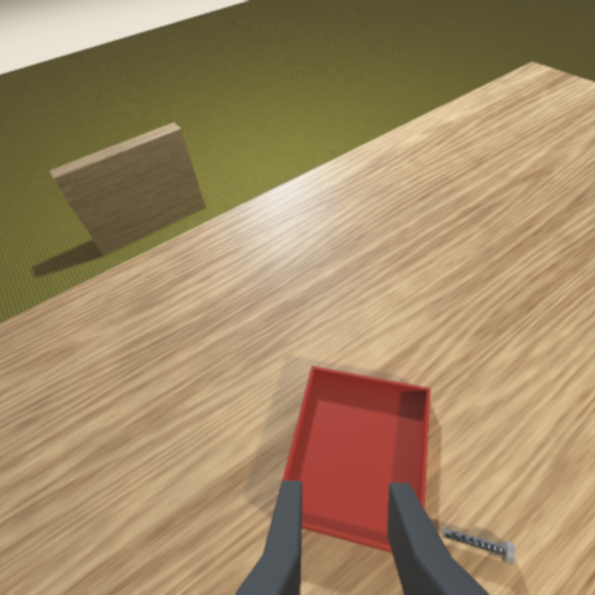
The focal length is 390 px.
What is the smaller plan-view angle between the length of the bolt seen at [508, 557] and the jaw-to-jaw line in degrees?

16 degrees

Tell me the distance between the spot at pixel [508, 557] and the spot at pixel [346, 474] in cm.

13.7 centimeters

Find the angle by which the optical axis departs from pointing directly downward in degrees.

38 degrees

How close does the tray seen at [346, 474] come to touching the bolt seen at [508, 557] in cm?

1.7 centimeters

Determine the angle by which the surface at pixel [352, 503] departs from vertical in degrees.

90 degrees

